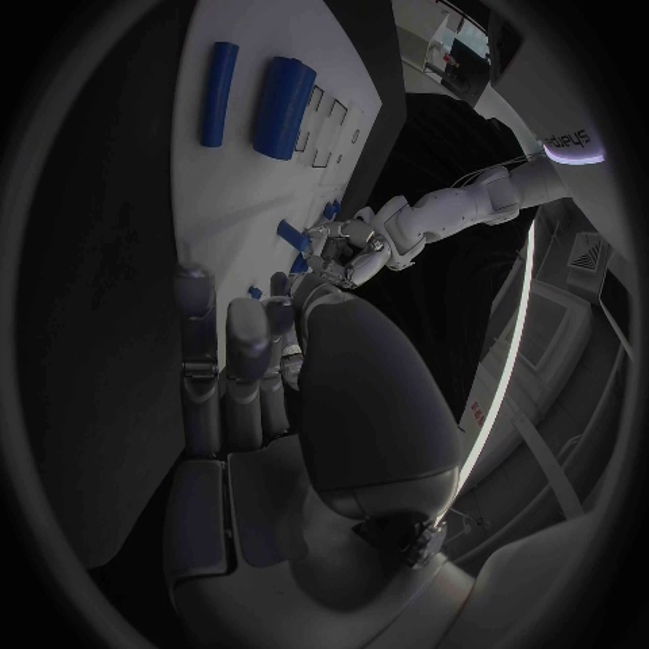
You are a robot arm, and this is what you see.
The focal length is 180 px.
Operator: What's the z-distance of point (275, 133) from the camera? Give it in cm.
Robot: 9.4 cm
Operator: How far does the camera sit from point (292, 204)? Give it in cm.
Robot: 19.3 cm
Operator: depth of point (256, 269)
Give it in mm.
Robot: 202 mm
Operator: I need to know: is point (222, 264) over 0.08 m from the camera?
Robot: Yes
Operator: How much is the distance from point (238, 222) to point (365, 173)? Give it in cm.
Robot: 46.0 cm
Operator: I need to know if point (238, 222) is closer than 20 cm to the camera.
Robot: Yes
